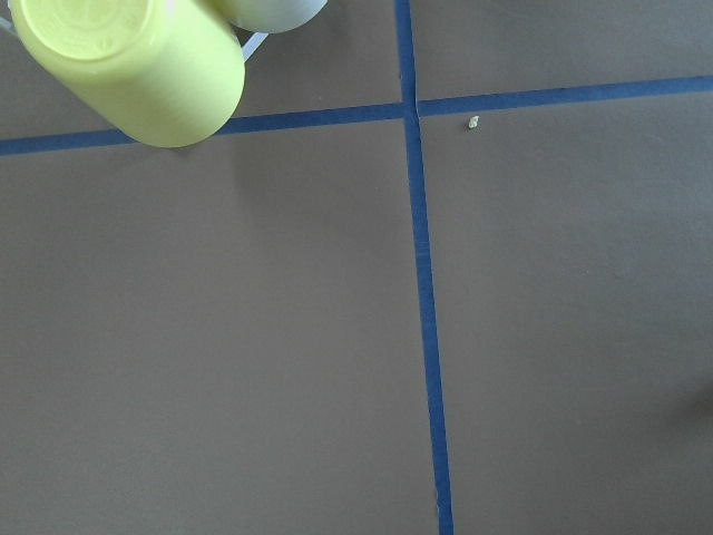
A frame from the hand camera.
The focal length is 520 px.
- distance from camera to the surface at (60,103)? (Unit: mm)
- around 331 millimeters
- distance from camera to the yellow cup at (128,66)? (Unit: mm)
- around 179 millimeters
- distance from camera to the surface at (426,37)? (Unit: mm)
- around 329 millimeters
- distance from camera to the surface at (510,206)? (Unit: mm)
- around 335 millimeters
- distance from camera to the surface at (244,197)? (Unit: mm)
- around 334 millimeters
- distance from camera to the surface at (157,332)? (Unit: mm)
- around 339 millimeters
